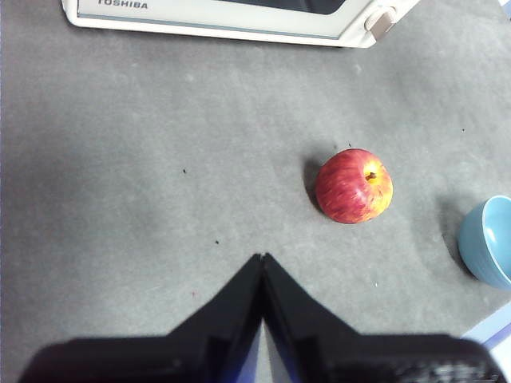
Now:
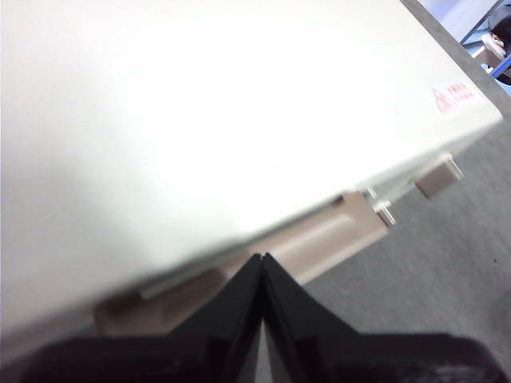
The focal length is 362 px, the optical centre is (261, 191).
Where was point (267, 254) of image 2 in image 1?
on the gripper
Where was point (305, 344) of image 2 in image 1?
on the gripper
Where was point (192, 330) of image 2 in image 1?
on the gripper
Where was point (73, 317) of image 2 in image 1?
out of view
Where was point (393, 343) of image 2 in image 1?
on the gripper
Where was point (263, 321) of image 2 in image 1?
on the gripper
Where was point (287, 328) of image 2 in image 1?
on the gripper
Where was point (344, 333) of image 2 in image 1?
on the gripper
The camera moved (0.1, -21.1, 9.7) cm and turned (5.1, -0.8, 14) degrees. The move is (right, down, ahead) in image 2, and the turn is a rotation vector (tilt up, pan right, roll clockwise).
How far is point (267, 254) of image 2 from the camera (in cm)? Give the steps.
In image 1: it moves with the camera, so can't triangulate
Depth ≈ 12.8 cm
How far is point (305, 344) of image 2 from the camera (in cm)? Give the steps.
In image 1: it moves with the camera, so can't triangulate
Depth ≈ 6.4 cm
